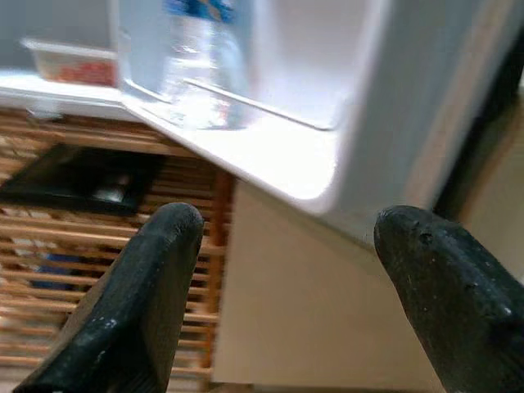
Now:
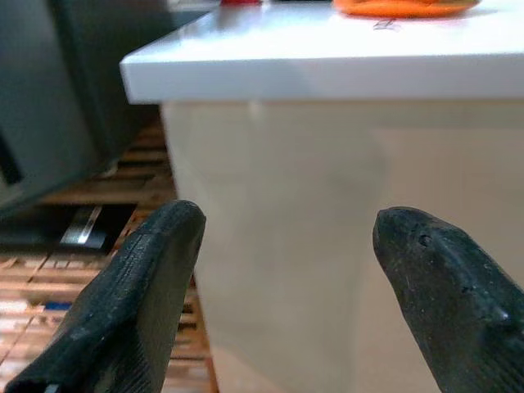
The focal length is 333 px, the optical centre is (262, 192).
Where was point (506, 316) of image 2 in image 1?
on the gripper
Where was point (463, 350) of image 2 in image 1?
on the gripper
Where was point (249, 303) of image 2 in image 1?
[294, 267]
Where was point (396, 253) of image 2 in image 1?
on the gripper
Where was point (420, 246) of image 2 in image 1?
on the gripper
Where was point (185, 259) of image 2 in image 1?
on the gripper
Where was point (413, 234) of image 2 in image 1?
on the gripper
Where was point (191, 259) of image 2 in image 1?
on the gripper
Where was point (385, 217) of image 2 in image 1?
on the gripper
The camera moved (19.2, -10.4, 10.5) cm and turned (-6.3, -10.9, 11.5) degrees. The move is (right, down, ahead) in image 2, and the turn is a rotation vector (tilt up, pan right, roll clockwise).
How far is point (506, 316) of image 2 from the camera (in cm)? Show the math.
Match in image 1: it moves with the camera, so can't triangulate
Depth ≈ 5.5 cm
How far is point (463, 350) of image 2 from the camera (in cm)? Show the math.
Match in image 1: it moves with the camera, so can't triangulate
Depth ≈ 6.4 cm
